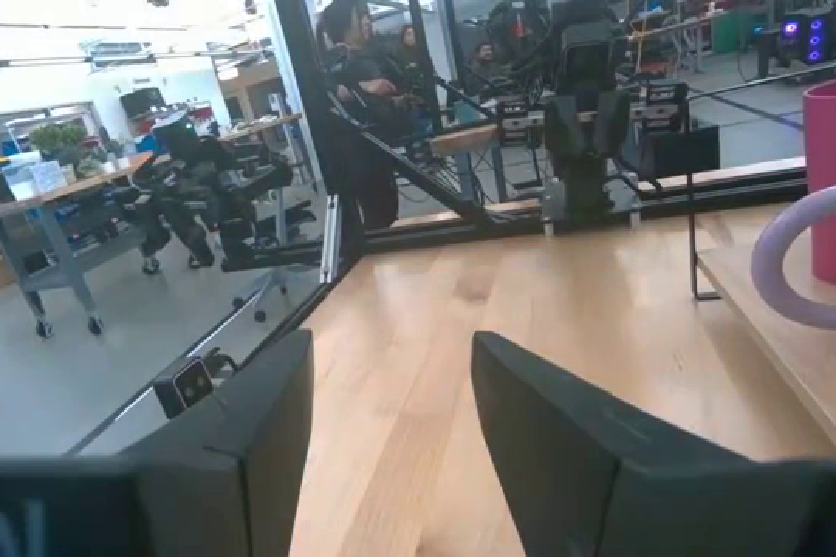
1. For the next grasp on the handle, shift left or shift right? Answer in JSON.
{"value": "right"}
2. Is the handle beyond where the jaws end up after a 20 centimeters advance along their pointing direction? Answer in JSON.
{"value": false}
